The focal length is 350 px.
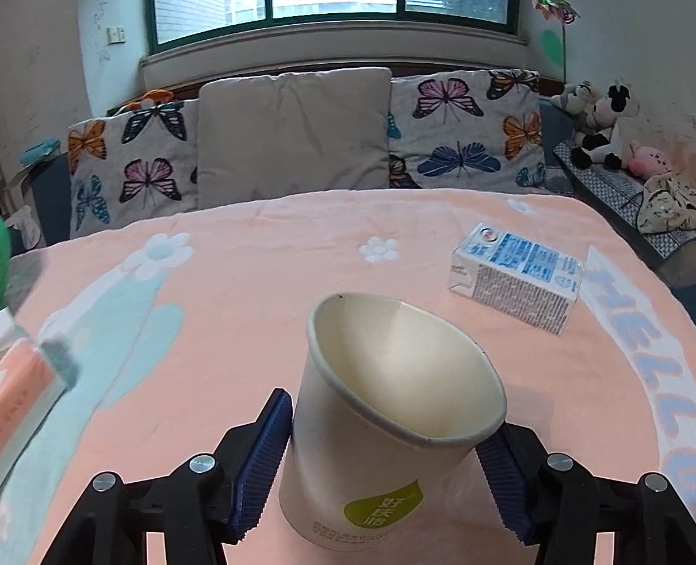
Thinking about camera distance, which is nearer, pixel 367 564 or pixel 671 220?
pixel 367 564

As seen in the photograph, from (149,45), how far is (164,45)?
0.314 feet

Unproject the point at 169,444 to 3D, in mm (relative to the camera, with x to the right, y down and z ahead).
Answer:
(-122, 105, 198)

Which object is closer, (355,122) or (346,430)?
(346,430)

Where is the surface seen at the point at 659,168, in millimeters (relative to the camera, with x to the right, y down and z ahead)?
(983, -395, 763)

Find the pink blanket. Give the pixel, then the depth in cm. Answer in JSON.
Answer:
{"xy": [263, 316], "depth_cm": 28.8}

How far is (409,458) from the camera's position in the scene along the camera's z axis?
0.074 meters

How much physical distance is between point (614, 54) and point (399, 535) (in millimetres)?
1594

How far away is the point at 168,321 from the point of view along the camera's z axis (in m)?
0.290

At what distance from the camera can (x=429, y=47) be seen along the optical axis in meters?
1.500

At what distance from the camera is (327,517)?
0.097 metres

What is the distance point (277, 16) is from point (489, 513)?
6.808 feet

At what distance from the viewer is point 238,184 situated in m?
0.982

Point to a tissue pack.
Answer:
(3, 408)

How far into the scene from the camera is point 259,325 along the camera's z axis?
280mm

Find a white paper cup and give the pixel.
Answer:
(395,408)

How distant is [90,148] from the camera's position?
85.6cm

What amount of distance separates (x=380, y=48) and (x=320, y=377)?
6.102 ft

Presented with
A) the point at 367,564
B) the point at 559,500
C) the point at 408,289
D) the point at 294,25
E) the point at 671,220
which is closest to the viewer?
the point at 559,500

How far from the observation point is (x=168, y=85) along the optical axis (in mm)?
1464
